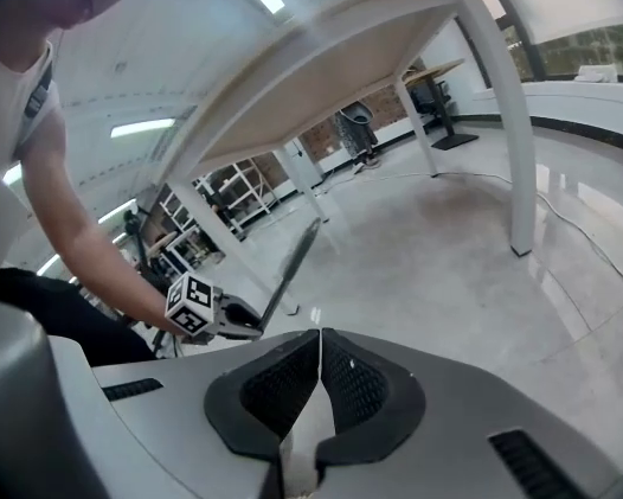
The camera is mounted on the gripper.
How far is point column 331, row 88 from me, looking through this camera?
That's 22.0 inches.
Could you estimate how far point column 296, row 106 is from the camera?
The camera is 23.0 inches from point column 296, row 106.
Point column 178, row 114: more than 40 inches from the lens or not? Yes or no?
Yes.
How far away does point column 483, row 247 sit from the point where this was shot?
About 17.7 inches.
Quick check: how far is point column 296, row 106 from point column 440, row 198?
Around 31.7 inches.
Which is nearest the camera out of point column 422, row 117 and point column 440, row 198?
Point column 440, row 198, by the look of it.
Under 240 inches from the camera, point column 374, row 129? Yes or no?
Yes.
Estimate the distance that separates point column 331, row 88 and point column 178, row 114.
Roughly 144.9 inches in a straight line.
